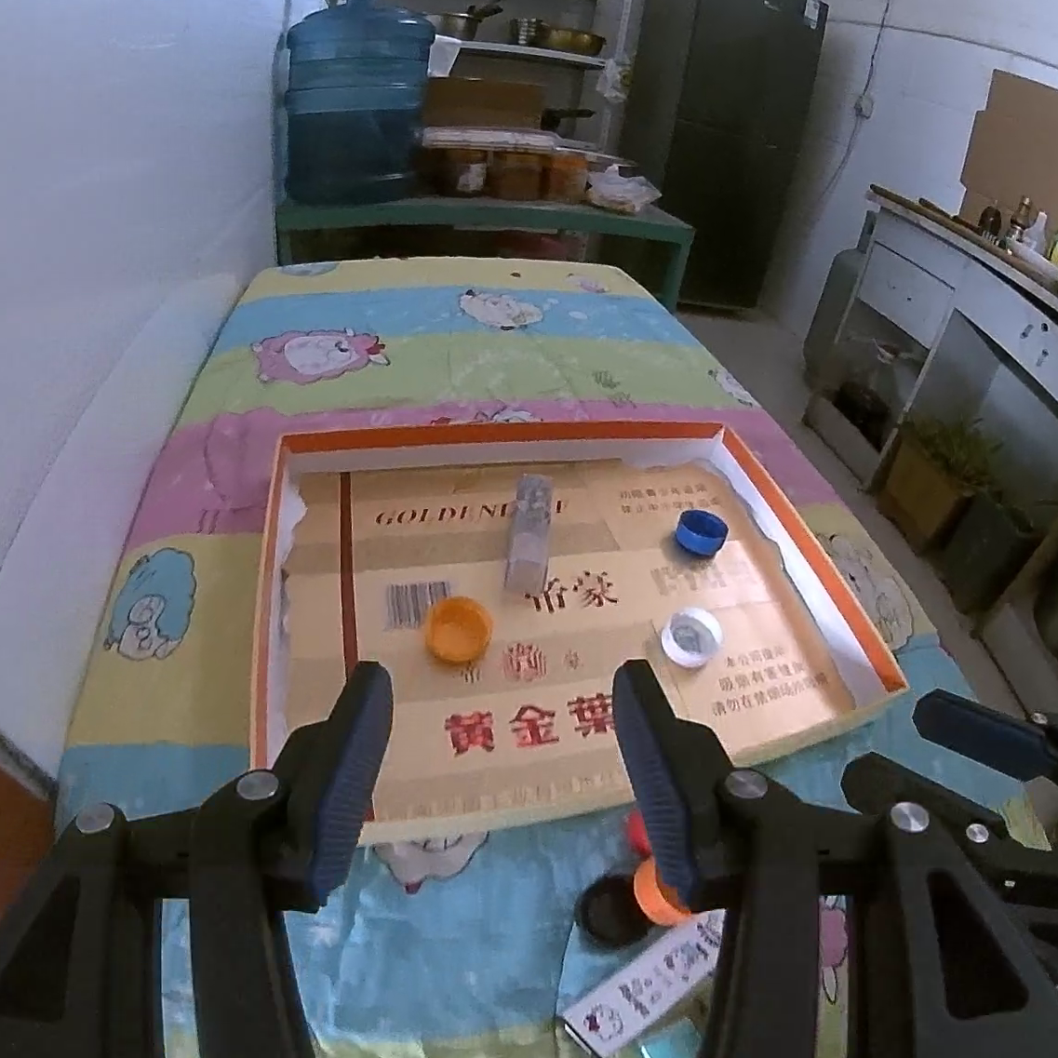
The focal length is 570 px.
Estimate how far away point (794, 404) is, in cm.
164.9
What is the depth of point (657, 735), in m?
0.090
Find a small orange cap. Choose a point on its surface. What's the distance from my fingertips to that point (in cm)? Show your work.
Where the fingertips would meet: at (504, 676), depth: about 13.1 cm
Small orange cap: at (458, 625), depth: about 26.0 cm
Forward = object depth - fingertip depth = 26.0 - 13.1 = 12.9 cm
Right of the fingertips: about -2.2 cm
Down from the fingertips: about 1.1 cm
Total distance = sqrt(forward^2 + right^2 + down^2) = sqrt(12.9^2 + (-2.2)^2 + 1.1^2) = 13.1 cm
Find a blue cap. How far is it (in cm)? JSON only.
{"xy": [701, 533], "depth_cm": 32.5}
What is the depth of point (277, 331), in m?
0.496
